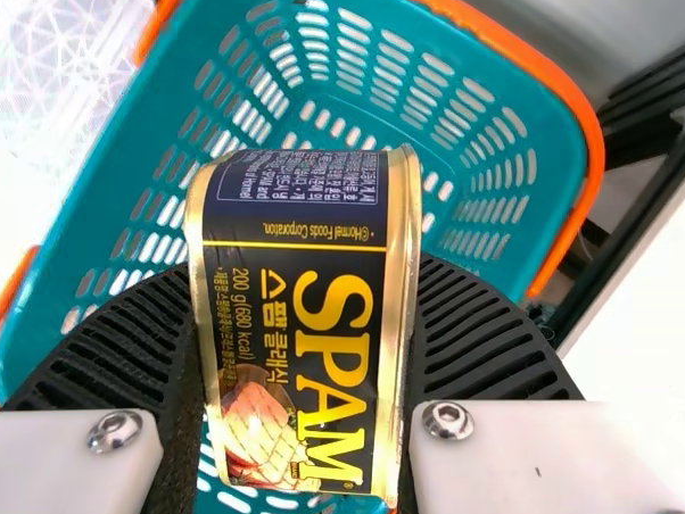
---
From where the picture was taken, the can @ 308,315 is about 9.5 centimeters away.
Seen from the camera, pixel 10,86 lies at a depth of 51.7 centimeters.
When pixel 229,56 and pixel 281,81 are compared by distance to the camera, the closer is pixel 229,56.
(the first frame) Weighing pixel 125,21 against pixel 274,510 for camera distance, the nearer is pixel 274,510.
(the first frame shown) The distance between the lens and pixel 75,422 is 6.8 centimeters.
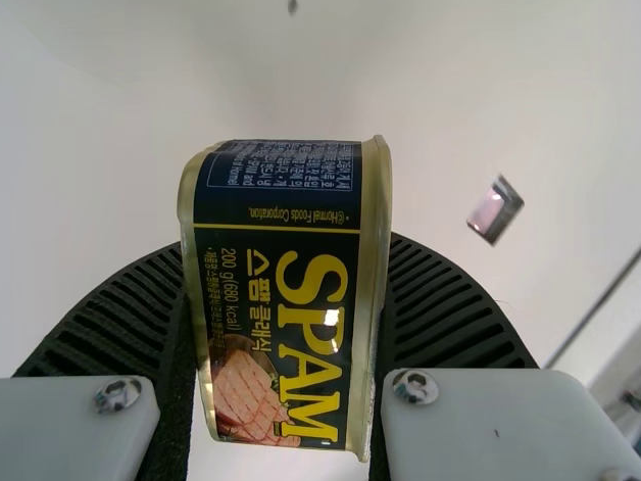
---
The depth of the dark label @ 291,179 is 9.1 centimeters.
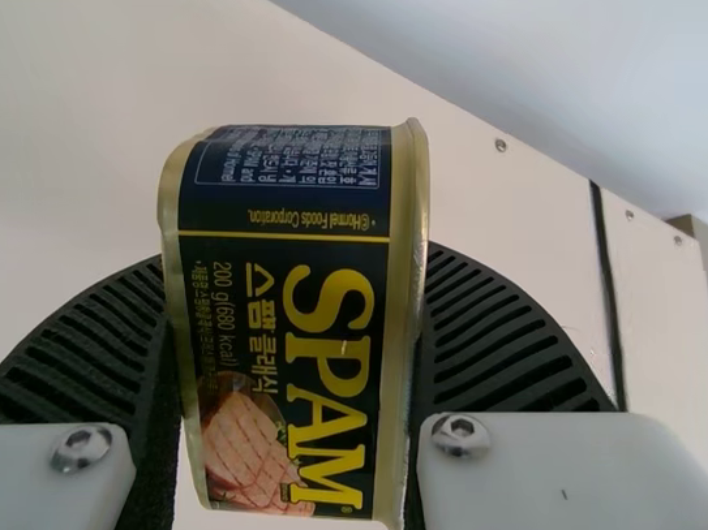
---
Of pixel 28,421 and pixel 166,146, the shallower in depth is pixel 28,421.
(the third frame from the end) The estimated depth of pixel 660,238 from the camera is 22.5 centimeters.
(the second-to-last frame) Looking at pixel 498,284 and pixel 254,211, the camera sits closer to pixel 254,211.
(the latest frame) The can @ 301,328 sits 9.7 centimeters from the camera.
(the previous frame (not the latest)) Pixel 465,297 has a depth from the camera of 9.5 centimeters.
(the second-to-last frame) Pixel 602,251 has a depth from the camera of 51.9 centimeters.
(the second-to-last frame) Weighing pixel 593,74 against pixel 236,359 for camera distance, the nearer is pixel 236,359.
